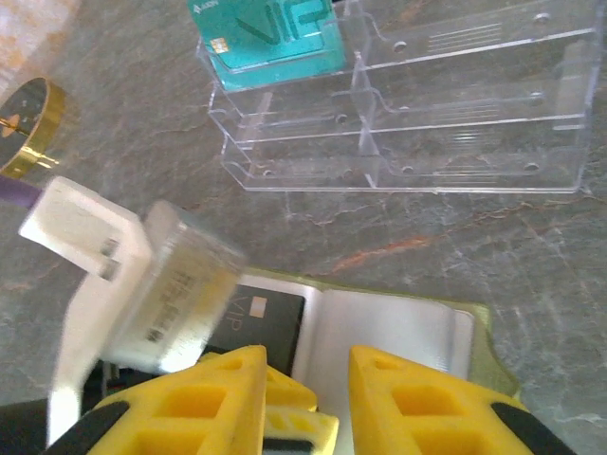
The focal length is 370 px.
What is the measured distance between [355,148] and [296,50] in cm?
6.8

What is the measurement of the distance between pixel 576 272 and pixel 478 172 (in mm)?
65

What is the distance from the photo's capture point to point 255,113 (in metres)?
0.289

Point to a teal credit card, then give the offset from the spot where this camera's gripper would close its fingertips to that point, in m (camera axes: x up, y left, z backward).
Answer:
(270, 38), offset (0.139, 0.021, -0.111)

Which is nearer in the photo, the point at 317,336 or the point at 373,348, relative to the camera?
the point at 373,348

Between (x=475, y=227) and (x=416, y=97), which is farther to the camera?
(x=416, y=97)

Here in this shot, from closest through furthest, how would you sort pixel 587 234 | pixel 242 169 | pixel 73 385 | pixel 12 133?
pixel 73 385 < pixel 587 234 < pixel 242 169 < pixel 12 133

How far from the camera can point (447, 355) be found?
16.5cm

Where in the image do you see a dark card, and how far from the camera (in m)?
(270, 318), 0.204 m

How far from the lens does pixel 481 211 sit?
18.6 cm

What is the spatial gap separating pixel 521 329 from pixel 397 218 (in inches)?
3.14

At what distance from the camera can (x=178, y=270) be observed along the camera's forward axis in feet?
0.333

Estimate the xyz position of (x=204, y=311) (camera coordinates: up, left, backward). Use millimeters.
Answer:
(-26, 31, -110)

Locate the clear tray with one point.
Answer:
(455, 142)

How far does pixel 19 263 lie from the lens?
1.270 feet

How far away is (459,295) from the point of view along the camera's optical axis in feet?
0.583

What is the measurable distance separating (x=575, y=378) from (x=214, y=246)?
0.150m

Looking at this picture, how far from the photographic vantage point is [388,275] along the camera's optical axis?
197mm

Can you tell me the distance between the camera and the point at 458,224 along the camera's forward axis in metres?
0.190

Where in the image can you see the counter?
(114, 122)

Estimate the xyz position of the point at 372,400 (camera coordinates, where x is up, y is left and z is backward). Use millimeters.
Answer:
(-31, -12, -66)
